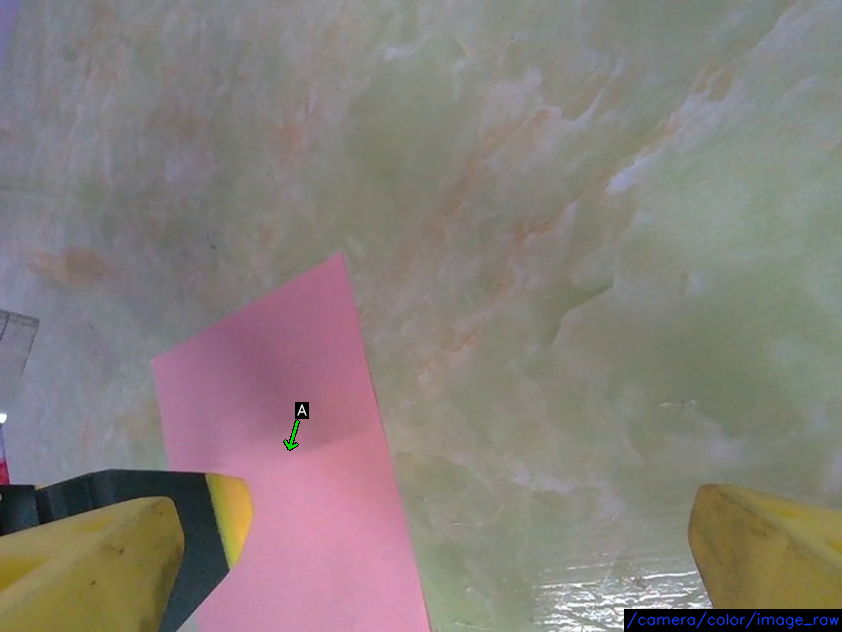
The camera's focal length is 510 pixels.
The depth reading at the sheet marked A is 25.2 cm.
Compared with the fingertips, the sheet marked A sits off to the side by 6.8 cm to the left.
